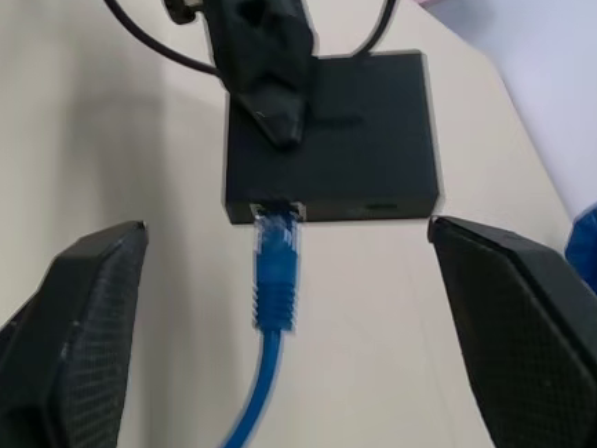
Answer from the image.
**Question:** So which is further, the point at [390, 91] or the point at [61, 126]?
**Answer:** The point at [61, 126]

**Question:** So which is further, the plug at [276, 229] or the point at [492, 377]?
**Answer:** The plug at [276, 229]

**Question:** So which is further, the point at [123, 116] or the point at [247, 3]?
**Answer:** The point at [123, 116]

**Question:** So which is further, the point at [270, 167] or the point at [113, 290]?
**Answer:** The point at [270, 167]

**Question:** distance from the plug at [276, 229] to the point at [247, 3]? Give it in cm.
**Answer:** About 6.1 centimeters

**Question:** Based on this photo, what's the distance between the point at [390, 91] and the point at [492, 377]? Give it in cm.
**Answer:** About 9.0 centimeters

